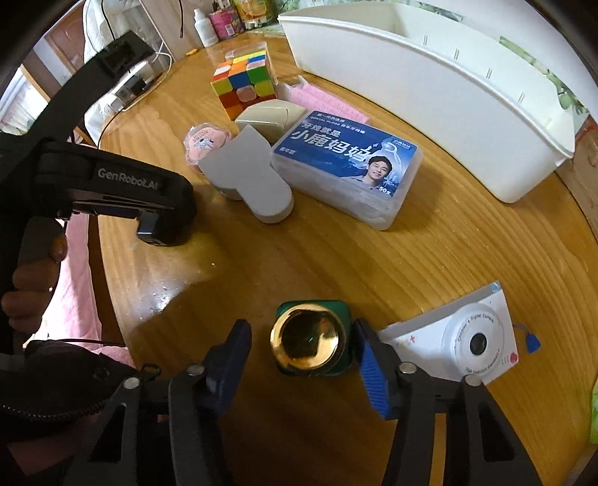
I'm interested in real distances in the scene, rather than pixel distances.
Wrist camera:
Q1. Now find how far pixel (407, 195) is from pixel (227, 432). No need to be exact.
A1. roughly 0.21m

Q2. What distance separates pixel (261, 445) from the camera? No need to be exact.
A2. roughly 0.11m

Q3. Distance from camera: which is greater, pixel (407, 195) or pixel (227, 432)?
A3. pixel (407, 195)

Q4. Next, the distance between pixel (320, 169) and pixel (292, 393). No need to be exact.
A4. roughly 0.13m

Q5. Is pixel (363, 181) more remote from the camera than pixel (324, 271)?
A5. no

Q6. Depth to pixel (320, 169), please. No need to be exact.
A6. roughly 0.12m

